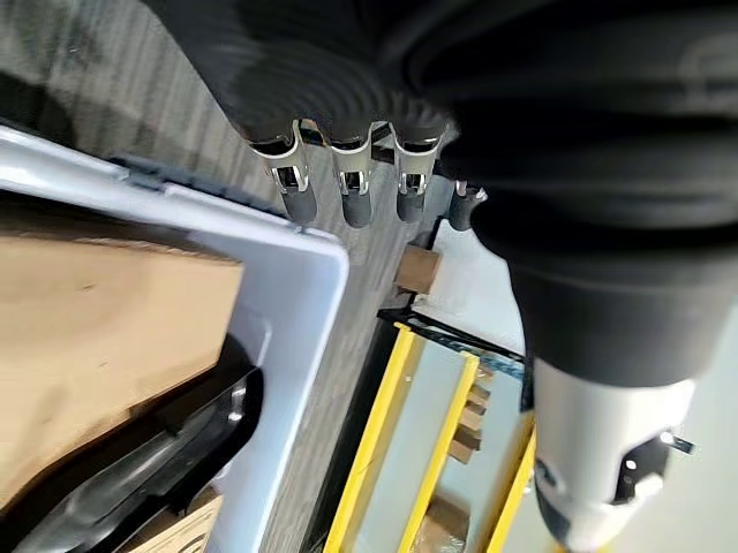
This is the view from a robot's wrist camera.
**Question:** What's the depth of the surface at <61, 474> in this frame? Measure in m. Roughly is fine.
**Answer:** 0.32

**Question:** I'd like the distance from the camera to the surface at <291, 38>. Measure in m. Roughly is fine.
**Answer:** 0.06

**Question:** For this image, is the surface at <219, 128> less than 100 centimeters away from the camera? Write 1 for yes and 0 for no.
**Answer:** 1

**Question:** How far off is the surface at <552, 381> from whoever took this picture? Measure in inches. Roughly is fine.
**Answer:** 3

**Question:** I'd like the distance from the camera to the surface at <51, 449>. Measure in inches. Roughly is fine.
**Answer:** 12

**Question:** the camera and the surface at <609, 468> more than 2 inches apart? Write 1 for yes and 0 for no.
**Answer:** 1

